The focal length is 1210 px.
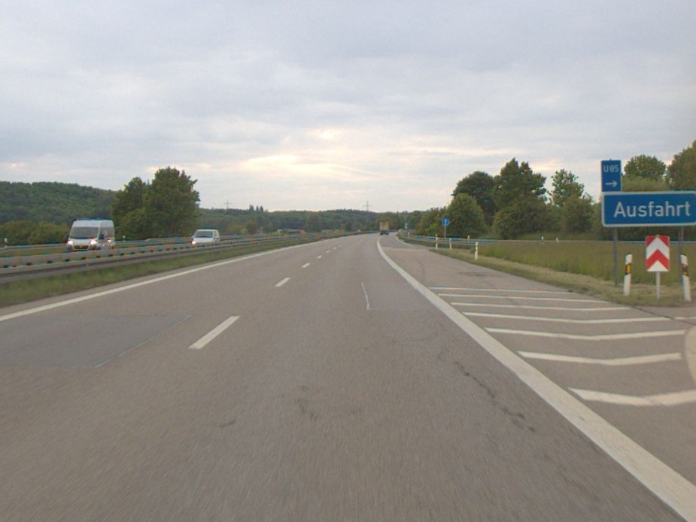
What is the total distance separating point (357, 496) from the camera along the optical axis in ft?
23.1

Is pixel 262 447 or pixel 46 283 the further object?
pixel 46 283

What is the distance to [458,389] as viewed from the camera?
11751 mm

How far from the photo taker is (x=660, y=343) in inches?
653

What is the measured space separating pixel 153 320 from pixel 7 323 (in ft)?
7.60

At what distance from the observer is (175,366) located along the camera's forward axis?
1360 centimetres

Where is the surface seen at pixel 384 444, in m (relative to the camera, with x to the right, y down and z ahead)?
(0.26, 1.25, 8.69)

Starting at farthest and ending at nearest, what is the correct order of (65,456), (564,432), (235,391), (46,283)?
(46,283) → (235,391) → (564,432) → (65,456)

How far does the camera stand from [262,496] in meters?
7.01

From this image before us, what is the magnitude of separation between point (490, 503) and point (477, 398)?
4292 millimetres

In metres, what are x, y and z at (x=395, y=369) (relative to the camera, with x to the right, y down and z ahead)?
(0.53, 1.14, 13.37)

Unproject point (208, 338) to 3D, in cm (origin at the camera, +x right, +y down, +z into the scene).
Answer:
(-194, 102, 1703)

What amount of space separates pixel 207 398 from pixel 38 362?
12.0 feet

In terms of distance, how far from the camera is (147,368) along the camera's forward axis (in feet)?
43.8

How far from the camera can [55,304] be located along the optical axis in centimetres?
2478

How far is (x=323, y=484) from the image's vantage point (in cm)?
732

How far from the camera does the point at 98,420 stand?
9.80 m

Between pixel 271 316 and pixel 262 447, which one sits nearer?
pixel 262 447

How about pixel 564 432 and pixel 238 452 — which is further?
pixel 564 432

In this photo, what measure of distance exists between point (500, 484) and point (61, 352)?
899 cm

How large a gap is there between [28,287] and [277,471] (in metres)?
21.7

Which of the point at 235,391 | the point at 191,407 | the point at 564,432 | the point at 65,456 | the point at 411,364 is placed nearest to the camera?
the point at 65,456

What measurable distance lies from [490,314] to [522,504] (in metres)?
15.6
